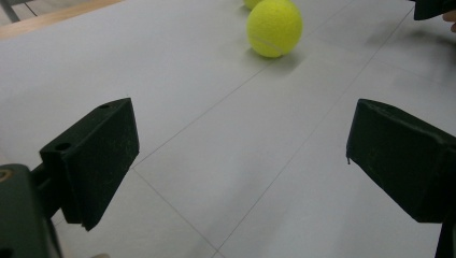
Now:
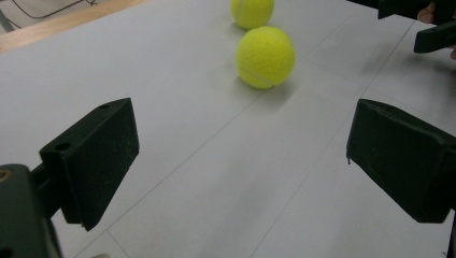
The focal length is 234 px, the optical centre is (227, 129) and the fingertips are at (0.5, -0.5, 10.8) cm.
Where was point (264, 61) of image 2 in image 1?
[274, 27]
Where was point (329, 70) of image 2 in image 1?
[335, 44]
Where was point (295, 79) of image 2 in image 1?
[302, 50]
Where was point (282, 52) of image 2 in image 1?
[290, 18]
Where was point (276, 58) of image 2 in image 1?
[285, 24]
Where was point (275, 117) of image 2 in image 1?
[283, 83]
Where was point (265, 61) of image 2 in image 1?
[274, 27]
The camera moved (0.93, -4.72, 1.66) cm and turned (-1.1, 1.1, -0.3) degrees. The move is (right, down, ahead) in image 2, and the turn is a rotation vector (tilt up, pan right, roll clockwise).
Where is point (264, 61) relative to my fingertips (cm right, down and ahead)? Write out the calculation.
Match in image 1: (274, 27)
Lens distortion: small
With the camera's turn undone = (274, 27) rotated by (1.1, -1.1, 0.3) degrees = (270, 22)
Shift in y = 22 − 61 = -39 px
Pixels from centre = 22 − 129 = -107 px
Depth = (focal length × move down − pixels from centre × move ahead) / shift = (234 × (-4.72) − (-107) × 1.66) / (-39) = (-1104.48 − (-177.62)) / (-39) = -926.86 / (-39) = 23.8 cm
Right of the camera = (x − centre x) × depth / focal length = (264 − 227) × 23.8 / 234 = 3.8 cm
Down from the camera = (y − centre y) × depth / focal length = (61 − 129) × 23.8 / 234 = -6.9 cm
Offset = (right, down, depth) − fingertips = (3.8, -6.9, 23.8) − (0.5, -0.5, 10.8) = (3.3, -6.4, 13.0) cm
Between the fingers? no
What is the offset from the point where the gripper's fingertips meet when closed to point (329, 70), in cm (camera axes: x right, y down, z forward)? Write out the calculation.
Match in image 1: (335, 44)
Lens distortion: small
With the camera's turn undone = (335, 44) rotated by (1.1, -1.1, 0.3) degrees = (331, 40)
Shift in y = 40 − 70 = -30 px
Pixels from centre = 40 − 129 = -89 px
Depth = (focal length × move down − pixels from centre × move ahead) / shift = (234 × (-4.72) − (-89) × 1.66) / (-30) = (-1104.48 − (-147.74)) / (-30) = -956.74 / (-30) = 31.9 cm
Right of the camera = (x − centre x) × depth / focal length = (329 − 227) × 31.9 / 234 = 13.9 cm
Down from the camera = (y − centre y) × depth / focal length = (70 − 129) × 31.9 / 234 = -8.0 cm
Offset = (right, down, depth) − fingertips = (13.9, -8.0, 31.9) − (0.5, -0.5, 10.8) = (13.4, -7.5, 21.1) cm
Between the fingers? no
